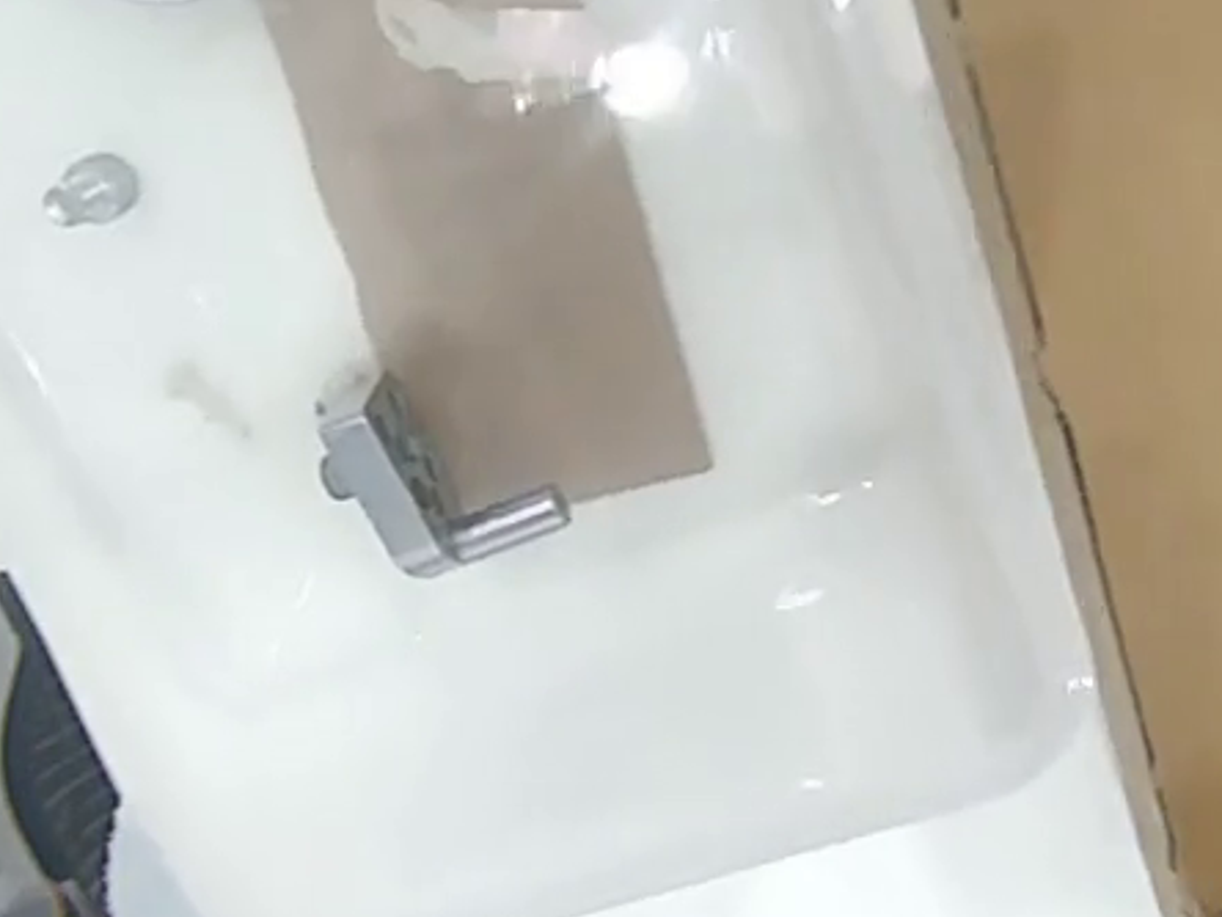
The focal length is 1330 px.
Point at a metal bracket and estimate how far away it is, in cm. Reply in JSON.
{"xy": [414, 486], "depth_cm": 26.5}
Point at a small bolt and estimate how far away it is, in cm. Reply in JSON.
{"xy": [89, 191], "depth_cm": 25.4}
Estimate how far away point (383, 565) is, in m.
0.293
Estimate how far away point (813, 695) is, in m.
0.305
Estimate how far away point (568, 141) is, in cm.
25.7
